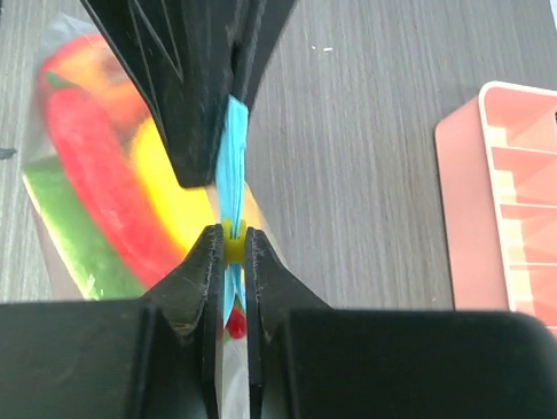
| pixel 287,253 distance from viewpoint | 436mm |
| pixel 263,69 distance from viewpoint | 122mm |
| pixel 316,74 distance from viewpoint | 491mm |
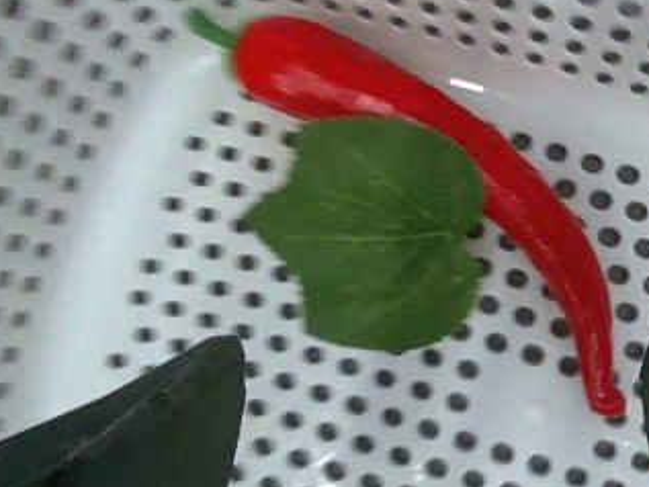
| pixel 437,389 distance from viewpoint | 246mm |
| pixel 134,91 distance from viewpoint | 266mm |
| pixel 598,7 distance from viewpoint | 203mm |
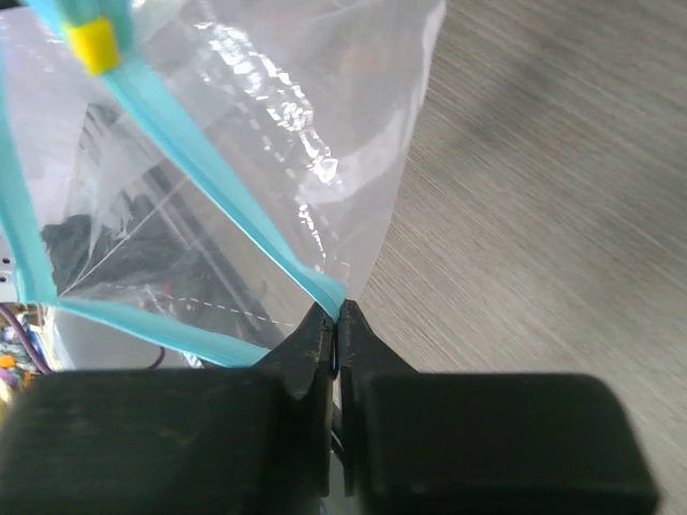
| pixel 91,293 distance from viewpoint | 470mm |
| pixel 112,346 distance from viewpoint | 715mm |
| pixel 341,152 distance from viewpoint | 364mm |
